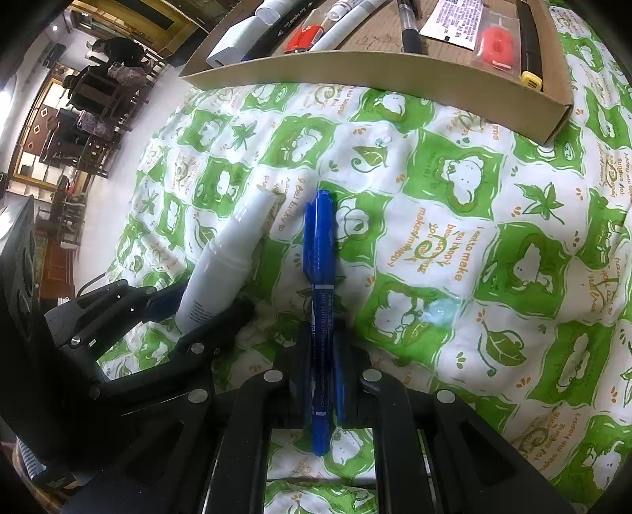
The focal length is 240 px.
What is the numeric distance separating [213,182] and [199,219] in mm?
27

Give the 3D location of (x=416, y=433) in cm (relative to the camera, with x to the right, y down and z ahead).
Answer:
(2.6, 4.3, 4.9)

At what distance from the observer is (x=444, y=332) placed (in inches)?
3.38

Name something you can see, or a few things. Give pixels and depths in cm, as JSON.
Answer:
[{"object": "blue marker", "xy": [320, 301], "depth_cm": 11.0}]

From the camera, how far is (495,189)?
8.4 centimetres

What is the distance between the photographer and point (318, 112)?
123 mm

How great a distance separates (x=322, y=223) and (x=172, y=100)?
220.0cm

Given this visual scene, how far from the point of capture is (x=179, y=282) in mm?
142

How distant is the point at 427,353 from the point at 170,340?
166mm

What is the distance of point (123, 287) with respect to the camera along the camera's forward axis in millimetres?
124

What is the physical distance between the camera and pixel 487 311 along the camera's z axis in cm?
7.7

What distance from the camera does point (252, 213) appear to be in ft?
0.40

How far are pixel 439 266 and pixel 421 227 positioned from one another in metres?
0.02

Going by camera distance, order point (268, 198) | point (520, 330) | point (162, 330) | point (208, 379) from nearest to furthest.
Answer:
point (520, 330)
point (208, 379)
point (268, 198)
point (162, 330)

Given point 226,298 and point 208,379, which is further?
point 226,298

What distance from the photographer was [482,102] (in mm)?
72

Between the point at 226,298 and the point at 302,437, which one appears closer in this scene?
the point at 302,437

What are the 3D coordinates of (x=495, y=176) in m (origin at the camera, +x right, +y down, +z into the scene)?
(0.080, -0.042, 0.083)
